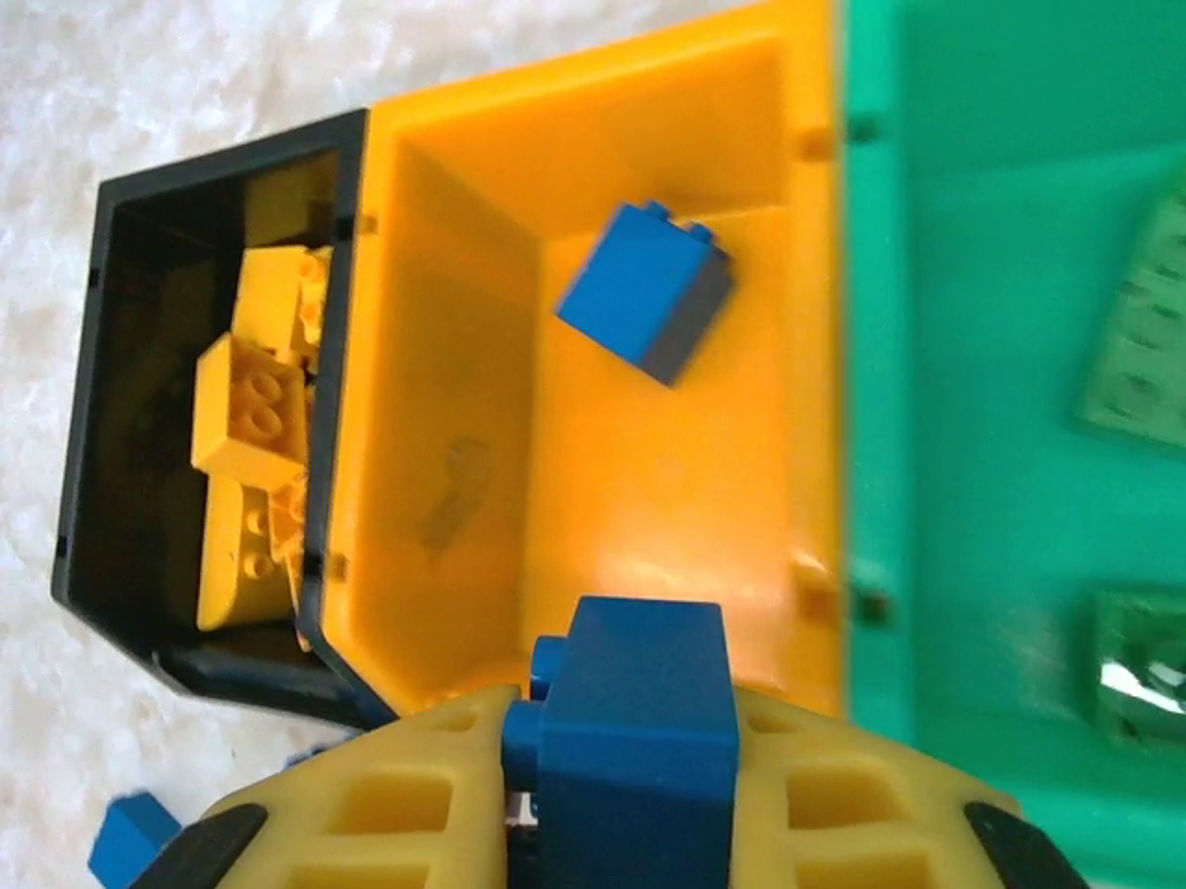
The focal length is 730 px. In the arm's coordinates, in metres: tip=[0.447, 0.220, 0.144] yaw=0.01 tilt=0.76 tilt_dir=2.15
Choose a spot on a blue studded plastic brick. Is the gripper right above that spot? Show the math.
Blue studded plastic brick: pixel (640, 715)
Spot straight below the gripper: (796, 643)
Error right in the picture ≈ 0.015 m, after correcting for the viewing angle (in raw pixels, the point is left of the landing spot)
Error up in the picture ≈ 0.007 m, after correcting for the viewing angle (in raw pixels, the point is below the landing spot)
Picture right, in the arm's axes = (cos(yaw), sin(yaw)) = (cos(0.01), sin(0.01)) = (1.000, 0.010)
Picture up, in the arm's axes = (-sin(yaw), cos(yaw)) = (-0.010, 1.000)
Move = error right * picture right + error up * picture up = 0.015 * (1.000, 0.010) + 0.007 * (-0.010, 1.000) = (0.015, 0.007) m
Target = tip + move = (0.447, 0.220) + (0.015, 0.007) = (0.462, 0.227) m
Length of the move = sqrt(0.015^2 + 0.007^2) = 0.017 m
Lined up (within 0.02 m)? 0.017 < 0.02, so yes
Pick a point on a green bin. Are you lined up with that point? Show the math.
Green bin: pixel (964, 371)
Spot straight below the gripper: (796, 643)
Error right in the picture ≈ 0.048 m
Error up in the picture ≈ 0.073 m
Picture right, in the arm's axes = (cos(yaw), sin(yaw)) = (cos(0.01), sin(0.01)) = (1.000, 0.010)
Picture up, in the arm's axes = (-sin(yaw), cos(yaw)) = (-0.010, 1.000)
Move = error right * picture right + error up * picture up = 0.048 * (1.000, 0.010) + 0.073 * (-0.010, 1.000) = (0.047, 0.073) m
Target = tip + move = (0.447, 0.220) + (0.047, 0.073) = (0.494, 0.293) m
Length of the move = sqrt(0.047^2 + 0.073^2) = 0.087 m
Lined up (within 0.02 m)? 0.087 >= 0.02, so no
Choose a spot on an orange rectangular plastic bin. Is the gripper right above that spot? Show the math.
Orange rectangular plastic bin: pixel (556, 482)
Spot straight below the gripper: (796, 643)
Error right in the picture ≈ -0.075 m
Error up in the picture ≈ 0.050 m
Picture right, in the arm's axes = (cos(yaw), sin(yaw)) = (cos(0.01), sin(0.01)) = (1.000, 0.010)
Picture up, in the arm's axes = (-sin(yaw), cos(yaw)) = (-0.010, 1.000)
Move = error right * picture right + error up * picture up = -0.075 * (1.000, 0.010) + 0.050 * (-0.010, 1.000) = (-0.075, 0.049) m
Target = tip + move = (0.447, 0.220) + (-0.075, 0.049) = (0.372, 0.269) m
Length of the move = sqrt((-0.075)^2 + 0.049^2) = 0.090 m
Lined up (within 0.02 m)? 0.090 >= 0.02, so no
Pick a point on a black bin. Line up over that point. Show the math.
Black bin: pixel (158, 315)
Spot straight below the gripper: (796, 643)
Error right in the picture ≈ -0.202 m
Error up in the picture ≈ 0.110 m
Picture right, in the arm's axes = (cos(yaw), sin(yaw)) = (cos(0.01), sin(0.01)) = (1.000, 0.010)
Picture up, in the arm's axes = (-sin(yaw), cos(yaw)) = (-0.010, 1.000)
Move = error right * picture right + error up * picture up = -0.202 * (1.000, 0.010) + 0.110 * (-0.010, 1.000) = (-0.203, 0.108) m
Target = tip + move = (0.447, 0.220) + (-0.203, 0.108) = (0.244, 0.328) m
Length of the move = sqrt((-0.203)^2 + 0.108^2) = 0.230 m
Lined up already (within 0.02 m)? 0.230 >= 0.02, so no
